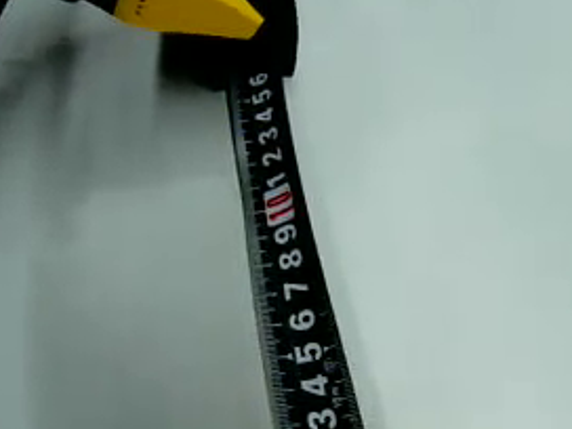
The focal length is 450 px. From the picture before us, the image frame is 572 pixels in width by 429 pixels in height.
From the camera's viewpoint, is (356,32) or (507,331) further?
(356,32)

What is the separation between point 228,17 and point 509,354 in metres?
0.15

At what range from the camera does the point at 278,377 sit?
0.12 meters

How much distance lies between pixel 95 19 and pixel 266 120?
0.16 meters

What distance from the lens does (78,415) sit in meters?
0.14

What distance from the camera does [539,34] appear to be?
182mm

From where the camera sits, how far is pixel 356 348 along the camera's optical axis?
0.13m

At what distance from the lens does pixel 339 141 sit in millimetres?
167

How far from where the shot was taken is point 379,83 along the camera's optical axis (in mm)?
178

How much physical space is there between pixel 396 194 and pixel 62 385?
141mm

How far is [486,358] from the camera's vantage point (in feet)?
0.41

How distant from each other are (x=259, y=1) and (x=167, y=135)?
67mm

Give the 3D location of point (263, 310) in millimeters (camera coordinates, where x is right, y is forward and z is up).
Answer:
(-7, 129, -28)

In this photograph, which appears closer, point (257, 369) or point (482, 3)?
point (257, 369)

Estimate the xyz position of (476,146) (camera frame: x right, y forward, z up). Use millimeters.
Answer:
(72, 159, 28)

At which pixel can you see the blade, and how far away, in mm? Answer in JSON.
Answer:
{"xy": [295, 284], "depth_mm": 128}

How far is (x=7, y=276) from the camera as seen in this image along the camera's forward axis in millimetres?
166

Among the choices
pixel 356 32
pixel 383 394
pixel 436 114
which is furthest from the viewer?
pixel 356 32
